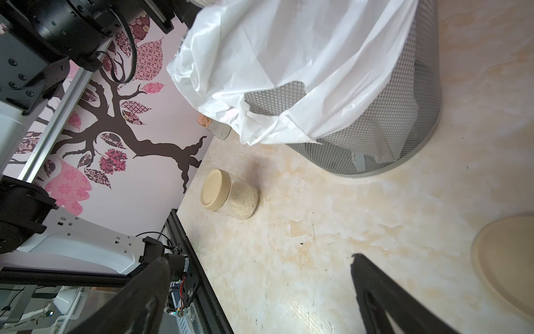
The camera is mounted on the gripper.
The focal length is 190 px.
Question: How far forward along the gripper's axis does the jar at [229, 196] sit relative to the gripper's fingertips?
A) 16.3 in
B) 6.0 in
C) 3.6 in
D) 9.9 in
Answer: D) 9.9 in

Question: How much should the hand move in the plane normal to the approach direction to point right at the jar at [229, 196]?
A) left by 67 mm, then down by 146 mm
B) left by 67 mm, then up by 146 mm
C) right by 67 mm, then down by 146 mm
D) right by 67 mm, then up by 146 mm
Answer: A) left by 67 mm, then down by 146 mm

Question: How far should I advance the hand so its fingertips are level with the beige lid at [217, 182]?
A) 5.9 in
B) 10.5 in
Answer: B) 10.5 in

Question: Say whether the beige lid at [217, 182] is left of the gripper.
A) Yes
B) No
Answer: A) Yes

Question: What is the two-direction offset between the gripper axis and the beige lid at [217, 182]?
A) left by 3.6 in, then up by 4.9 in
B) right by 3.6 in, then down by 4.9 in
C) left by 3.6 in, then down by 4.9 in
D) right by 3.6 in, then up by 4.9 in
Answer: C) left by 3.6 in, then down by 4.9 in

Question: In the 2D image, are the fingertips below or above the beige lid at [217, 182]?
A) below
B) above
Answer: A) below

